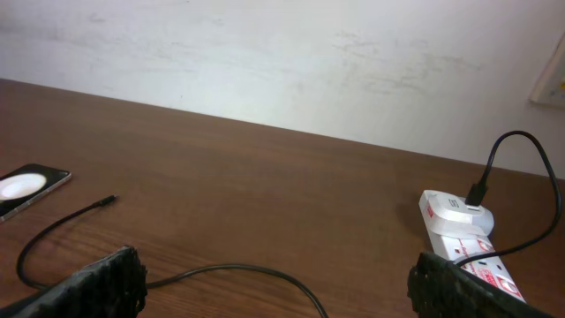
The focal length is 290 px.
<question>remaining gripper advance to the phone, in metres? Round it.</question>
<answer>0.26 m along the approach axis.</answer>
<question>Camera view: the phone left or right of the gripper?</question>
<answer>I'm going with left.</answer>
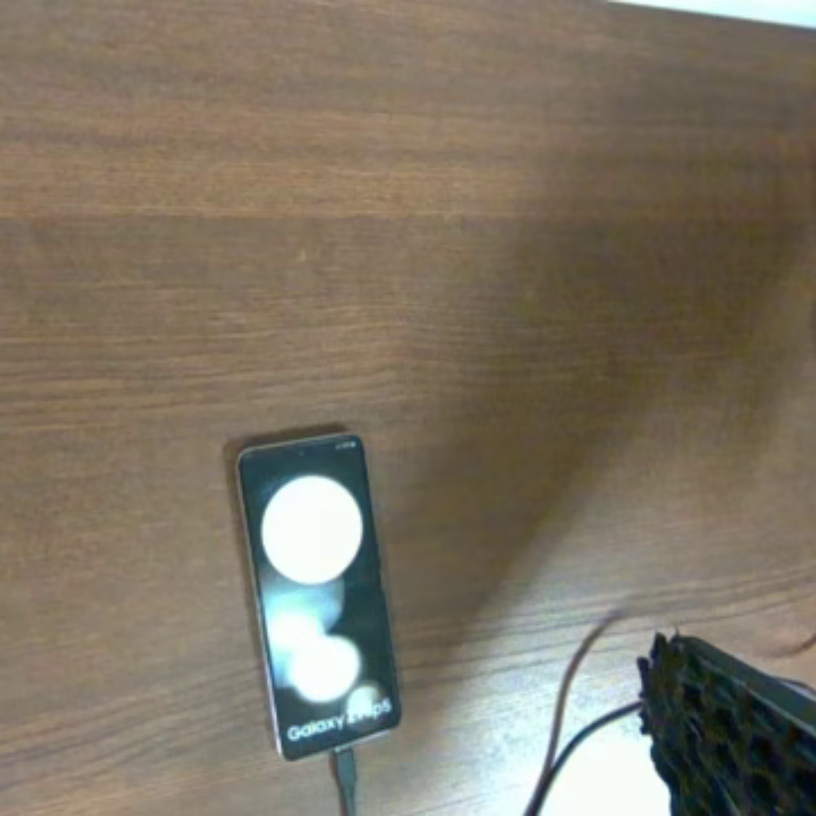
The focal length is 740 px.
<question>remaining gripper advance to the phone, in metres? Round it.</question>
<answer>0.25 m along the approach axis.</answer>
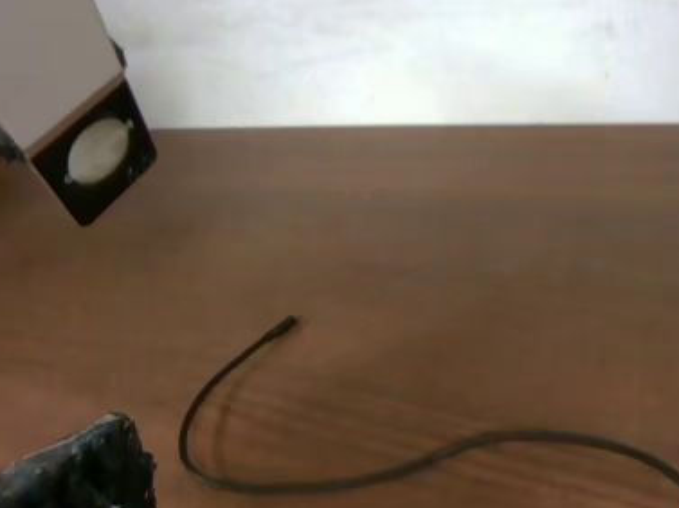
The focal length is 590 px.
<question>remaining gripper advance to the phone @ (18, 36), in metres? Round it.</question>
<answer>0.20 m along the approach axis.</answer>
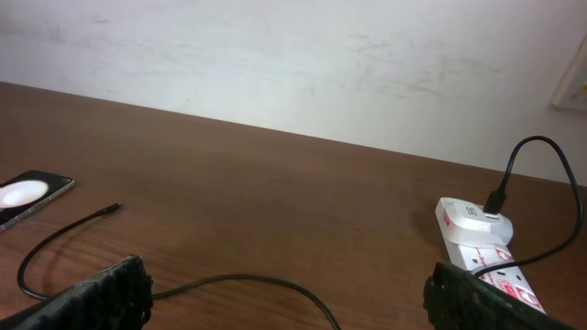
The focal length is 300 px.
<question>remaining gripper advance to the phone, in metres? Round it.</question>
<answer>0.25 m along the approach axis.</answer>
